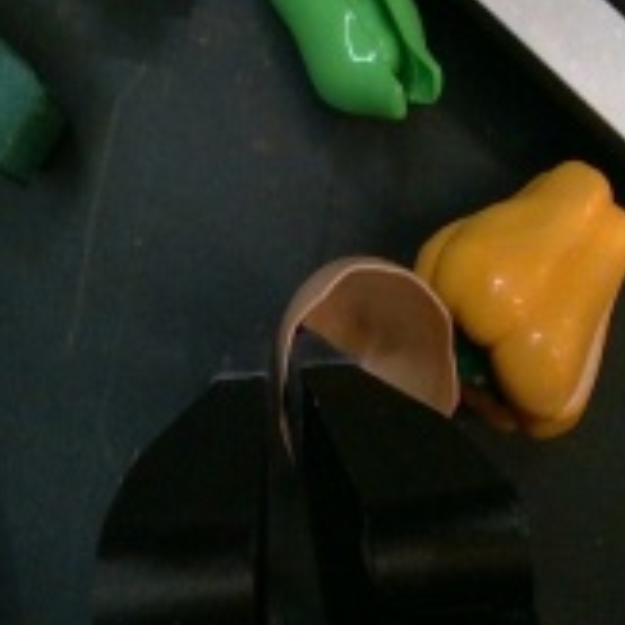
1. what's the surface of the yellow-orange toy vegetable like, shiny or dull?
smooth and shiny
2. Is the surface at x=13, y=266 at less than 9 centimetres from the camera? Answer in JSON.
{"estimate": false}
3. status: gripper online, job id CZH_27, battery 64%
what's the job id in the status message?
CZH_27
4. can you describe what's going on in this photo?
a black gripper is reaching in from the bottom and has its jaws around the edge of a thin, curved brown piece that looks like a shell or a cup. a shiny yellow-orange toy vegetable sits to the right, and a bright green glossy object is at the top. there's also a dark green object at the left edge, all on a dark, scratched surface.
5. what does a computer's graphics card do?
it handles the work of drawing images and video for the screen.
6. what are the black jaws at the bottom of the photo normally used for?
they're used for gripping and picking things up.
